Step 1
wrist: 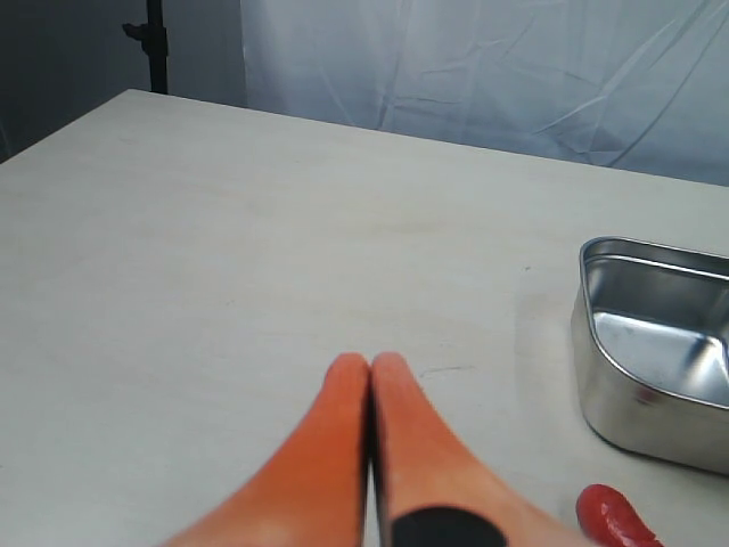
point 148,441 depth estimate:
12 in
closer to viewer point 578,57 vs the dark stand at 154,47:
point 578,57
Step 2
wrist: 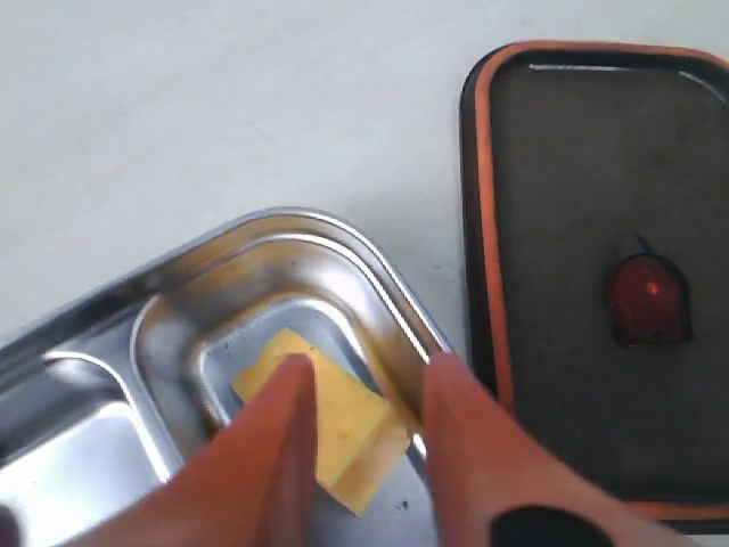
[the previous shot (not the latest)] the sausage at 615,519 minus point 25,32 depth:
-23 in
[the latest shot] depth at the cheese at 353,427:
7 in
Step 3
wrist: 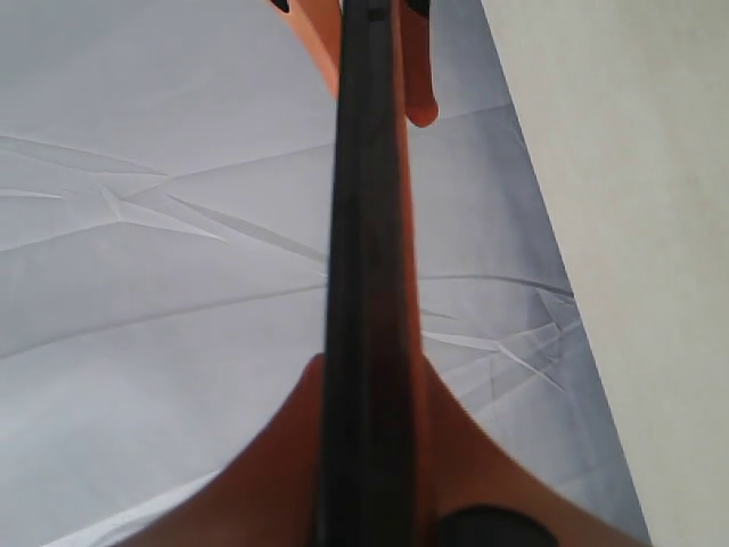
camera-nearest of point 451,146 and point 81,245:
point 81,245
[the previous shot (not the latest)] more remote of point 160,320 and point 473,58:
point 473,58
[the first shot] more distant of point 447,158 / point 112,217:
point 447,158
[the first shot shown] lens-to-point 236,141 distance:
24 in
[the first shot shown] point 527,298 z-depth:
17 in
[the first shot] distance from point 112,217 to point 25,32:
22 in
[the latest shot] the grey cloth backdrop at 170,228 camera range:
21 in
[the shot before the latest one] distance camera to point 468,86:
11 in
